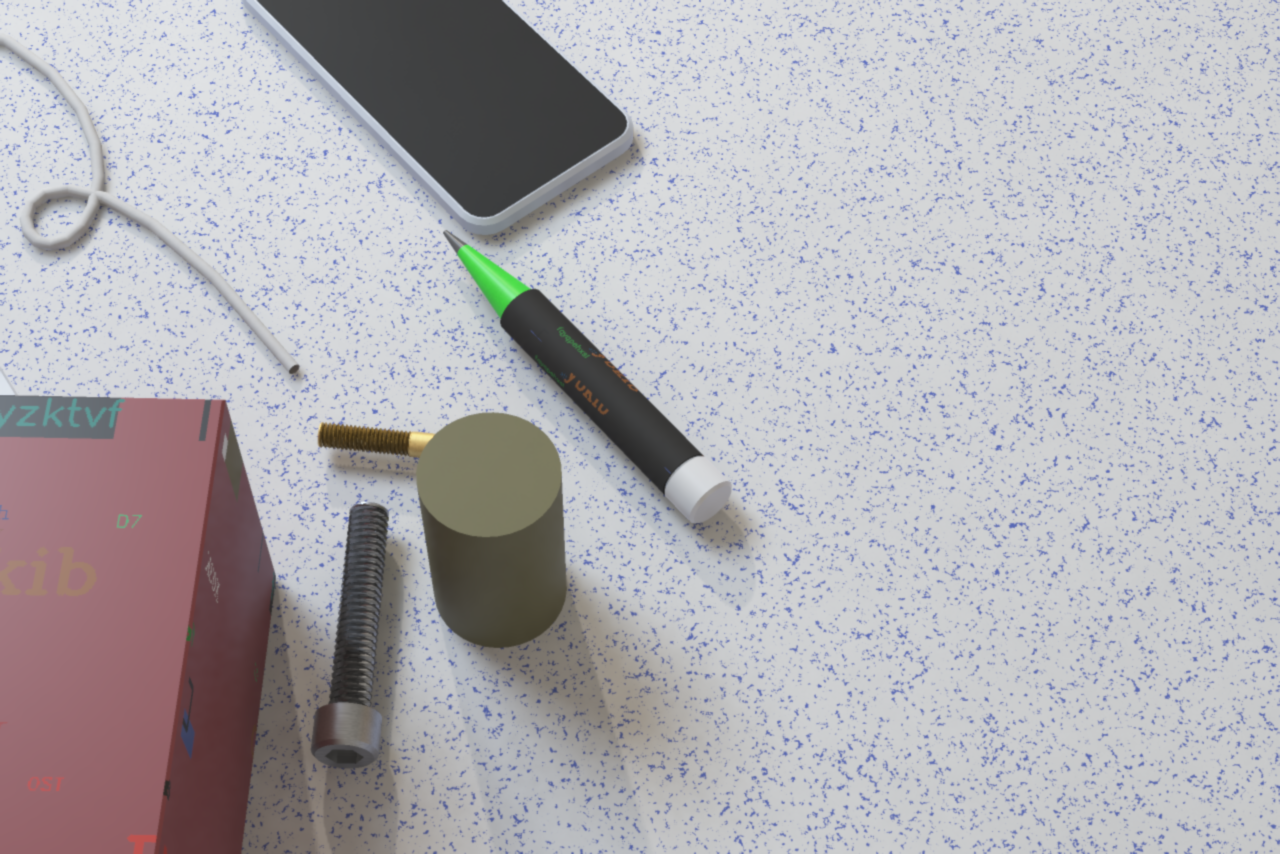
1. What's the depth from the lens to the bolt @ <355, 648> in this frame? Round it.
approximately 59 centimetres
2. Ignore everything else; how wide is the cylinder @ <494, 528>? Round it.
approximately 4 centimetres
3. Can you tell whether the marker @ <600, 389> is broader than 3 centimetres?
no
